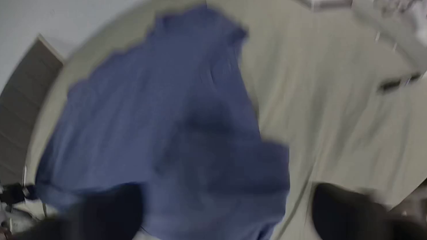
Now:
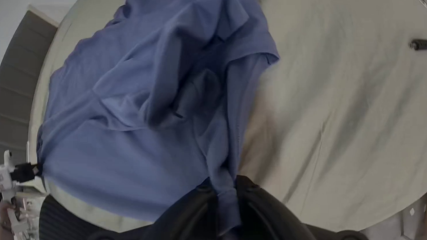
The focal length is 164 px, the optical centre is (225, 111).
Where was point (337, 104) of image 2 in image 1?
[321, 149]
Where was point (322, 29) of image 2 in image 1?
[309, 94]
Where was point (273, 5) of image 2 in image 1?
[272, 76]
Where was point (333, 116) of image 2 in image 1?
[318, 158]
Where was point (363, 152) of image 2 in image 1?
[343, 180]
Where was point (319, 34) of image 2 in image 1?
[307, 99]
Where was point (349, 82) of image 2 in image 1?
[329, 133]
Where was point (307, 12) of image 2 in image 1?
[298, 81]
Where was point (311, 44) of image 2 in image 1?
[300, 107]
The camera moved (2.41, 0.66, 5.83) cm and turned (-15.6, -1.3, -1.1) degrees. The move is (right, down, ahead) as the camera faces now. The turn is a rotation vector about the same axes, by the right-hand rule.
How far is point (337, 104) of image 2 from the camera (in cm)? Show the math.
Match in image 1: (321, 149)
Lens distortion: too large to triangulate
Depth by eye ≈ 11.6 cm
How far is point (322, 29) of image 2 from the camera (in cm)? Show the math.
Match in image 1: (309, 94)
Lens distortion: too large to triangulate
Depth by eye ≈ 13.3 cm
